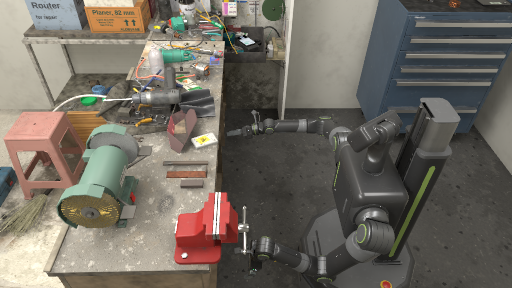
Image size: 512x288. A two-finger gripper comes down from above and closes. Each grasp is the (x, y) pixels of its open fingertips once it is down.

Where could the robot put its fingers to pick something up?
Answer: [[178, 185], [205, 185]]

